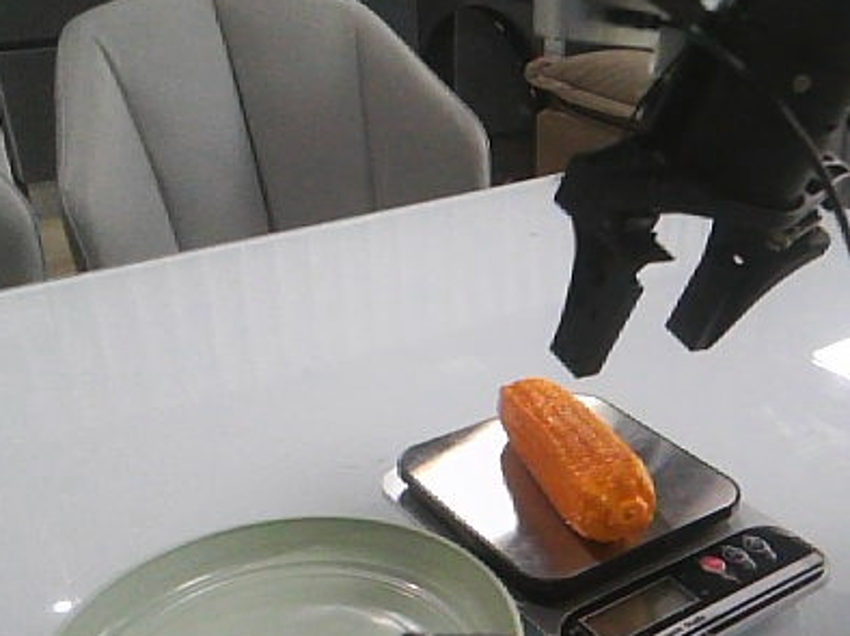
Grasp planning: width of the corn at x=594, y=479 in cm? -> 4.5
